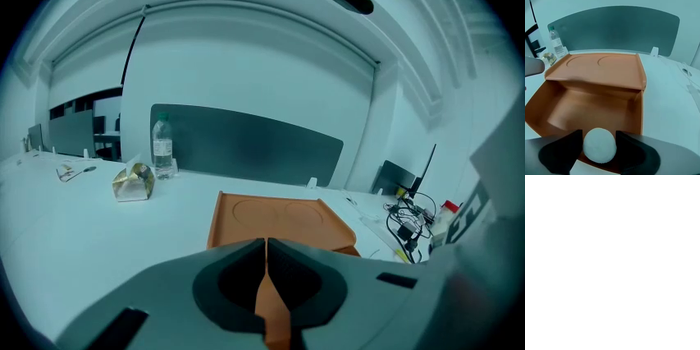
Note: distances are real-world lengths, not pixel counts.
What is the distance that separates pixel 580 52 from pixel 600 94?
459mm

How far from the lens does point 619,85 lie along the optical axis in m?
0.142

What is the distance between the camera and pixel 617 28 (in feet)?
1.200

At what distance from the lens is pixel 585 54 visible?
0.252 m

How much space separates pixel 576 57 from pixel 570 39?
0.345m

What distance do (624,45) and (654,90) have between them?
335 mm

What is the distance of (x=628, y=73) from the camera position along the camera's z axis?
0.166 metres

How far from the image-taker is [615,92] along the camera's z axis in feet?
0.579

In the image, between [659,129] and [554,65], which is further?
[554,65]

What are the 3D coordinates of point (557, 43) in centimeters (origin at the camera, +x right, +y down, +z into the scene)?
(-35.4, -31.3, 38.3)

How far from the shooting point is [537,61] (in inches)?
2.44

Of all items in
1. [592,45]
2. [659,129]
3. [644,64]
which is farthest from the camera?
[592,45]

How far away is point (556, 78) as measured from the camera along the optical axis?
0.155m

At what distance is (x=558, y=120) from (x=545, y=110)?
0.203 feet

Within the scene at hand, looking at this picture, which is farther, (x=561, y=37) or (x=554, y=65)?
(x=561, y=37)

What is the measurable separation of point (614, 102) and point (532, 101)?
21.5 centimetres

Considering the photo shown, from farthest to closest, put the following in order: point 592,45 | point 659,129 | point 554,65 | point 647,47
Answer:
1. point 592,45
2. point 647,47
3. point 554,65
4. point 659,129

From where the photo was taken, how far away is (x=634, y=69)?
0.578 ft

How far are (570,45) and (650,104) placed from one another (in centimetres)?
61.2

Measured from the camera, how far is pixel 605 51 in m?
0.479

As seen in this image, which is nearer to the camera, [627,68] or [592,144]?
[592,144]

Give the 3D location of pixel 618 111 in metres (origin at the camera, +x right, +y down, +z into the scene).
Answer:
(0.016, 0.056, 0.173)

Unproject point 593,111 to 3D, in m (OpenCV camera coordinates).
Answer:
(-0.045, 0.059, 0.170)
